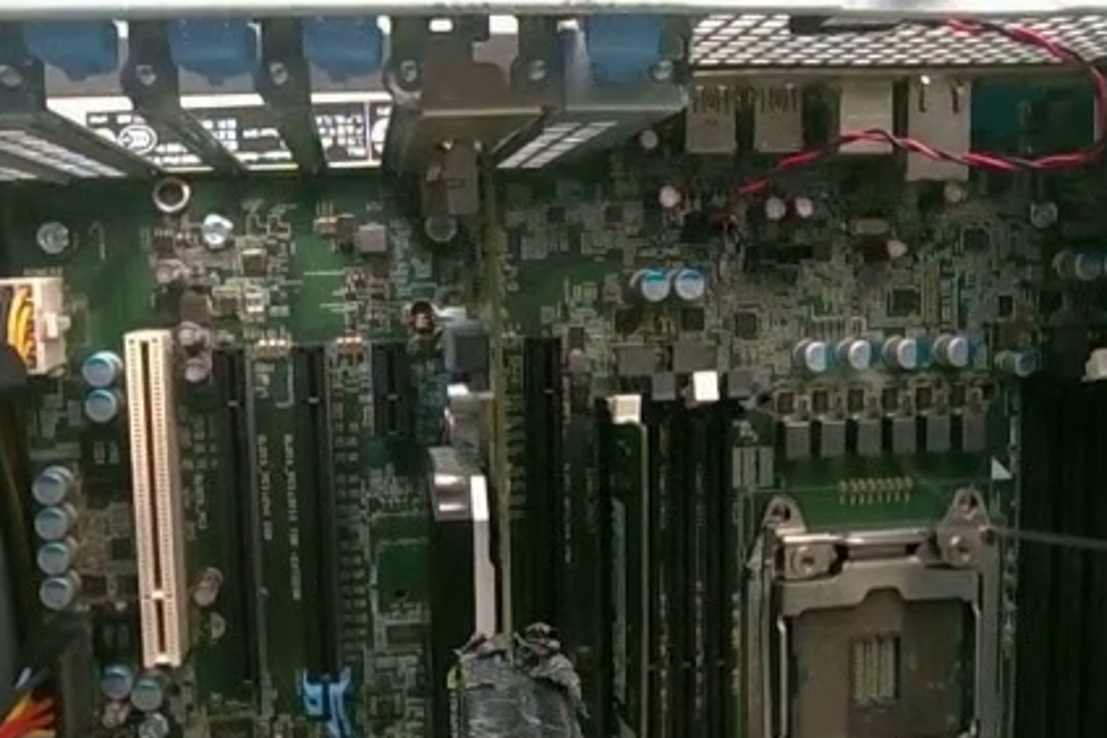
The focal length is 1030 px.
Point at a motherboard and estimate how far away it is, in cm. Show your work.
Pixel: (637, 409)
Opposite edges: (29, 451), (1018, 457)
Span in the image = √((1018 - 29)² + (457 - 451)²) = 989 px
Real span ≈ 27.5 cm
Distance = focal length · real span / span in the image = 1030 · 27.5 / 989 = 28.6 cm
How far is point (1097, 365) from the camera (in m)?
0.275
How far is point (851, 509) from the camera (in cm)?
29.2
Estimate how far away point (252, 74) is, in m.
0.160
